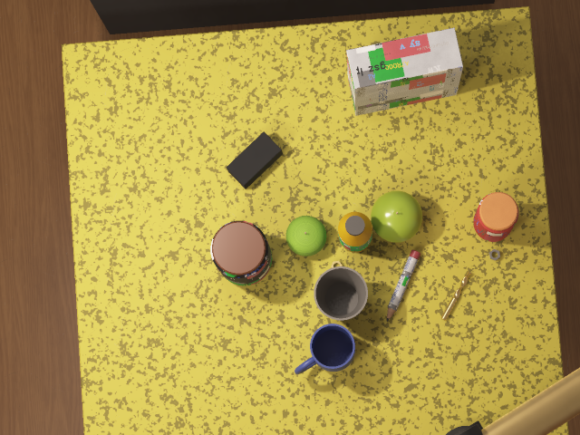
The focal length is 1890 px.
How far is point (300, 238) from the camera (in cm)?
299.5
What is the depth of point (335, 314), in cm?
301.0
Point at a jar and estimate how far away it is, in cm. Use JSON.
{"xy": [241, 253], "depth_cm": 290.5}
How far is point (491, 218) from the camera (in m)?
2.902
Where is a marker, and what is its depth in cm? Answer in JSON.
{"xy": [402, 283], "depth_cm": 302.2}
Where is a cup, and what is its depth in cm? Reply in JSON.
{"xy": [341, 293], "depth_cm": 303.6}
